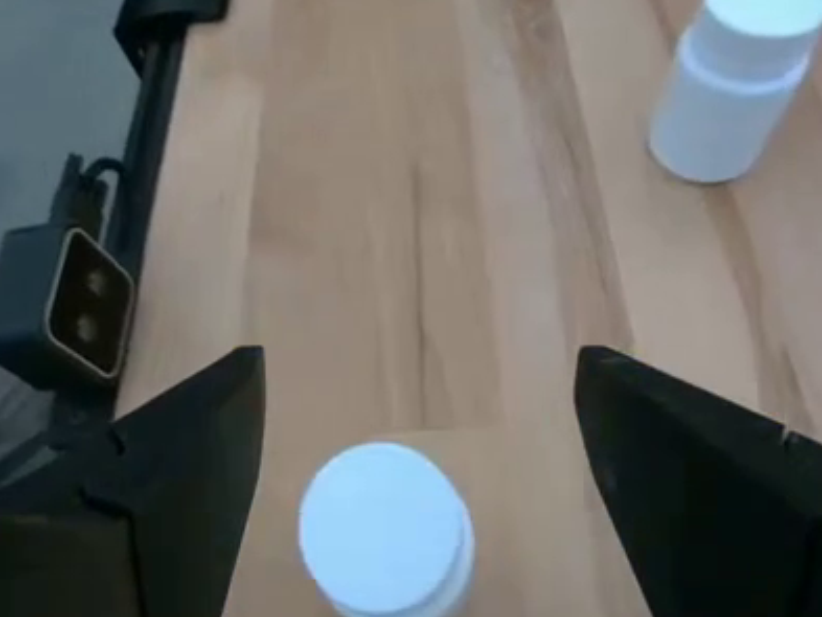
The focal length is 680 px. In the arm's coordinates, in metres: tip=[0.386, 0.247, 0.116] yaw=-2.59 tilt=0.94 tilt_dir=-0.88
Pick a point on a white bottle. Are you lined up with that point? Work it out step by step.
White bottle: at (751, 36)
Where the gripper would land if lowered vertically: (447, 460)
Gap right in the picture ≈ 0.103 m
Gap up in the picture ≈ 0.126 m
Picture right, in the arm's axes = (cos(yaw), sin(yaw)) = (cos(-2.59), sin(-2.59)) = (-0.852, -0.524)
Picture up, in the arm's axes = (-sin(yaw), cos(yaw)) = (0.524, -0.852)
Move = gap right * picture right + gap up * picture up = 0.103 * (-0.852, -0.524) + 0.126 * (0.524, -0.852) = (-0.022, -0.161) m
Target = tip + move = (0.386, 0.247) + (-0.022, -0.161) = (0.364, 0.086) m
Length of the move = sqrt((-0.022)^2 + (-0.161)^2) = 0.162 m
Lined up (within 0.02 m)? 0.162 >= 0.02, so no
